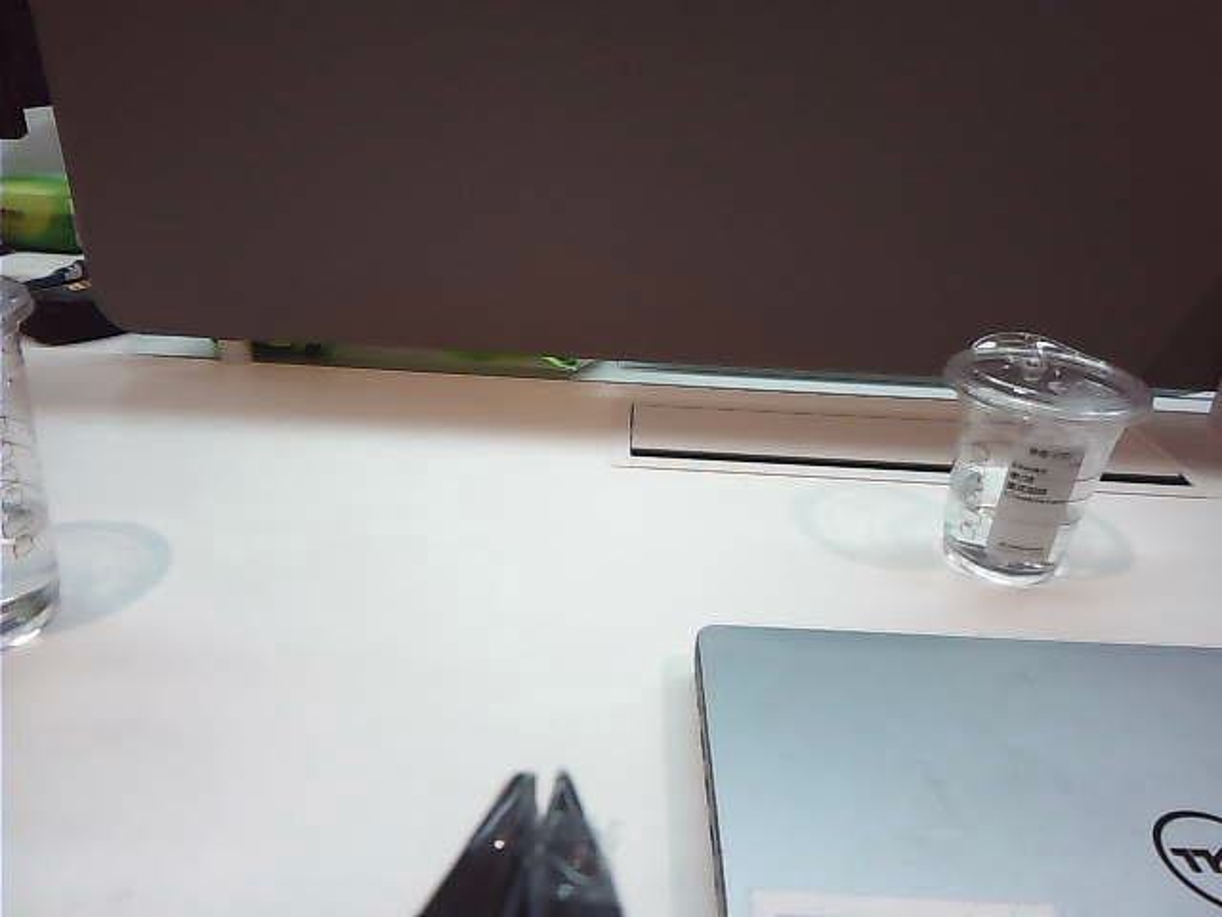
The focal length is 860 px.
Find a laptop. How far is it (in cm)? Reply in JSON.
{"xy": [957, 765], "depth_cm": 30.9}
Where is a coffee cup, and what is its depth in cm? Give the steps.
Pixel: (1032, 482)
Edges: (949, 556), (1071, 348)
Span in the image = √((1071 − 949)² + (556 − 348)²) = 241 px
Actual span ≈ 12.5 cm
Depth = focal length × actual span ÷ span in the image = 860 × 12.5 ÷ 241 = 44.6 cm
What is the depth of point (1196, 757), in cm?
31.8
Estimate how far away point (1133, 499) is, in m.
0.55
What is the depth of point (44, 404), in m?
0.60
